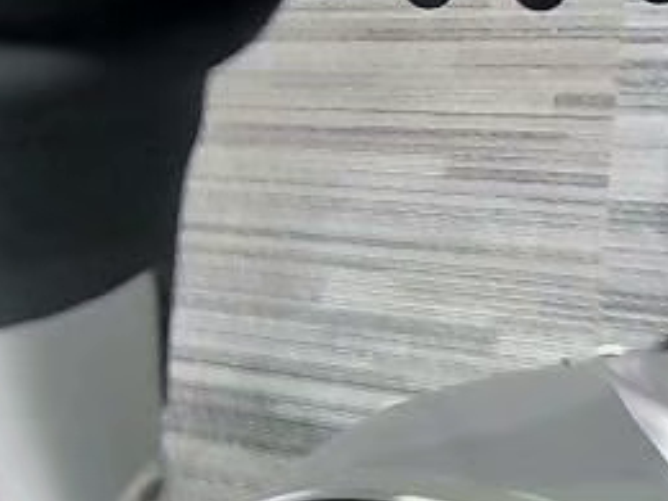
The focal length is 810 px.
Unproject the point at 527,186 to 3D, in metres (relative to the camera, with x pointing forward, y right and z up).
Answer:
(0.656, 0.160, 0.053)

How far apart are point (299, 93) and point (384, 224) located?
6.54 inches

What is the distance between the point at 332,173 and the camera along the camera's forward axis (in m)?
0.754

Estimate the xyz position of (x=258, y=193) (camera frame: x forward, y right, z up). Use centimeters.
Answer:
(79.2, -7.1, 5.5)

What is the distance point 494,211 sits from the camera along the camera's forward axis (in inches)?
26.25

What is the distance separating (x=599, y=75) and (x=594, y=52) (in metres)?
0.022

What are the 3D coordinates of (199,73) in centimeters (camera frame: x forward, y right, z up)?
(7.1, -1.1, 1.5)

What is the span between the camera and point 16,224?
0.066 metres

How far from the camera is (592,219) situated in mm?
623

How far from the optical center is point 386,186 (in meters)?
0.724

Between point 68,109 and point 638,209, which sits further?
point 638,209

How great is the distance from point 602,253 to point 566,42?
0.612 feet

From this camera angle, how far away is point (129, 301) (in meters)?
0.076

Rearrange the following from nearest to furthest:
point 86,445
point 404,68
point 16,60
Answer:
point 16,60 → point 86,445 → point 404,68

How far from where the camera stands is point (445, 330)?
2.207ft

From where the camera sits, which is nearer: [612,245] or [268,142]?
[612,245]

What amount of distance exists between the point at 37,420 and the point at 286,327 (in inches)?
26.75

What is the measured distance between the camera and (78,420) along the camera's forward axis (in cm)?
7.7

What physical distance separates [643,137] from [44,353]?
61.1cm

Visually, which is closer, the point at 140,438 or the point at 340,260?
the point at 140,438

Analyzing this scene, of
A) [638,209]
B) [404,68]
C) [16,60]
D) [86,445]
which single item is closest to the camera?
[16,60]

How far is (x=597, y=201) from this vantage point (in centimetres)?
62.4
